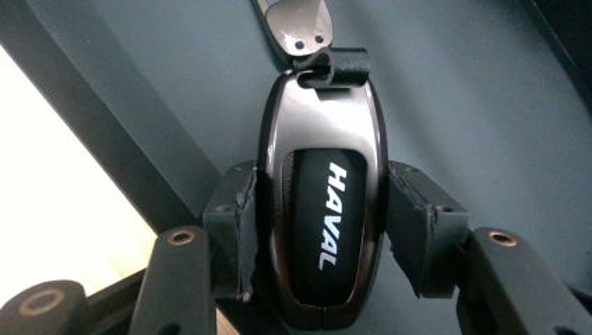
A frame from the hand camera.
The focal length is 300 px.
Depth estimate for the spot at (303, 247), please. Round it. 0.08 metres or so.
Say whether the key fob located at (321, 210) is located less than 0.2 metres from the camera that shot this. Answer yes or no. yes
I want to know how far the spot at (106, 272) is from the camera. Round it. I'd say 0.11 metres.
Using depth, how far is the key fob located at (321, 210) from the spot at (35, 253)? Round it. I'd say 0.11 metres.
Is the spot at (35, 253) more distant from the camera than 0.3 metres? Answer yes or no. no
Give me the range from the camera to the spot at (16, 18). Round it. Estimated at 0.10 metres.
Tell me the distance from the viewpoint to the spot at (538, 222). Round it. Its depth is about 0.12 metres.
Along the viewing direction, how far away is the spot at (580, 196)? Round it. Estimated at 0.12 metres.
